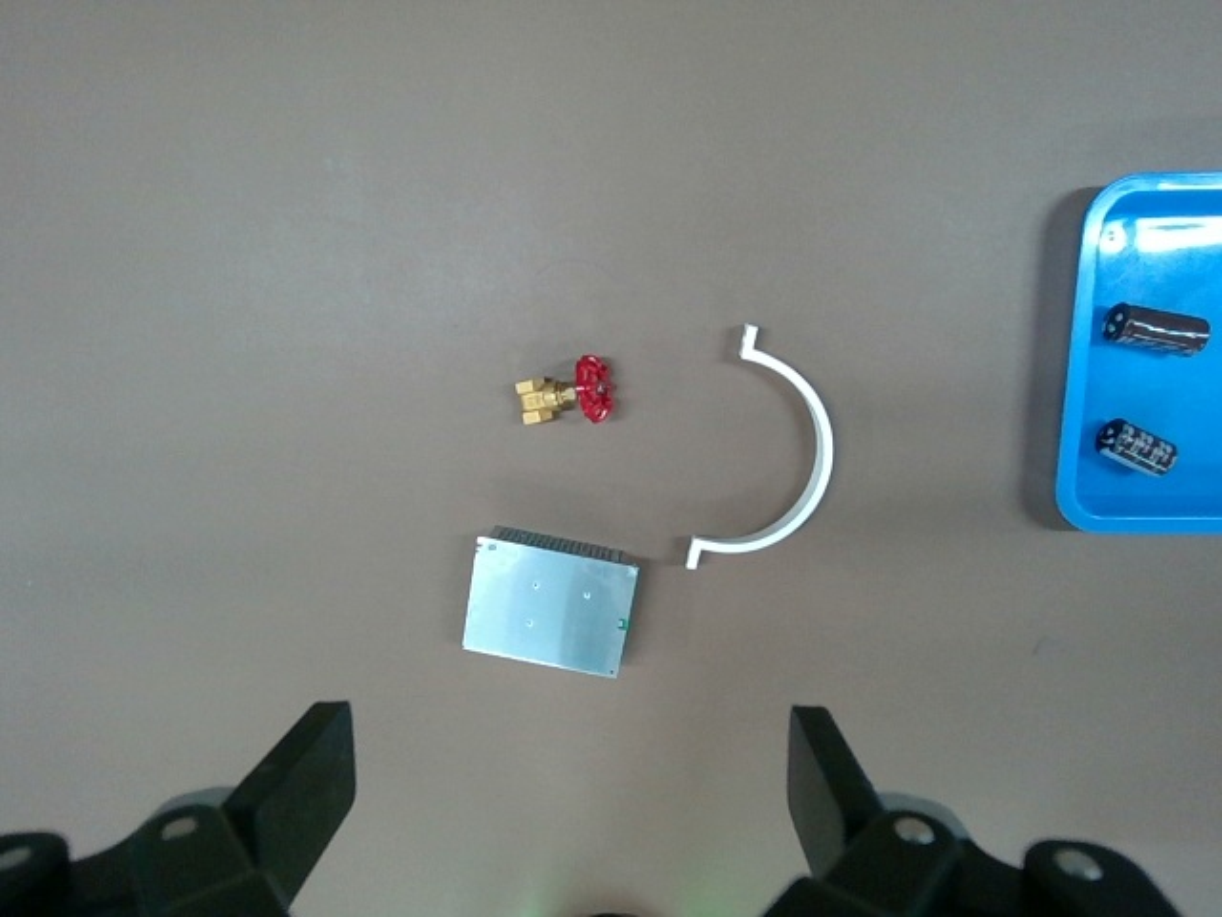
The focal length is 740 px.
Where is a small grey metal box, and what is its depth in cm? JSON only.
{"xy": [548, 602], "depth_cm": 59.6}
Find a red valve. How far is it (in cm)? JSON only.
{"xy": [592, 383], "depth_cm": 55.6}
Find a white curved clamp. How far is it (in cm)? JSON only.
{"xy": [774, 533], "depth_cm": 59.0}
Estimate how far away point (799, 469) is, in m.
0.602
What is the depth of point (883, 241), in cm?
56.5
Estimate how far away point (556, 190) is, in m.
0.571
